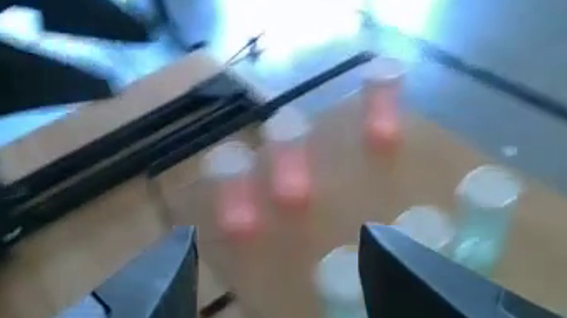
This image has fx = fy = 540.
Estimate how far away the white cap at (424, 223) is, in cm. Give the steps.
Physical size: about 2.5 cm
Opposite edges: (405, 210), (450, 240)
Size in pixels = sqrt((450 - 405)^2 + (240 - 210)^2) = 54 px
Depth = focal length * physical size / size in pixels = 540 * 2.5 / 54 = 25.0 cm
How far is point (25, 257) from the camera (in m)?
0.56
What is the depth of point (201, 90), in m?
0.71
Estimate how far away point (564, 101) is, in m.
1.86
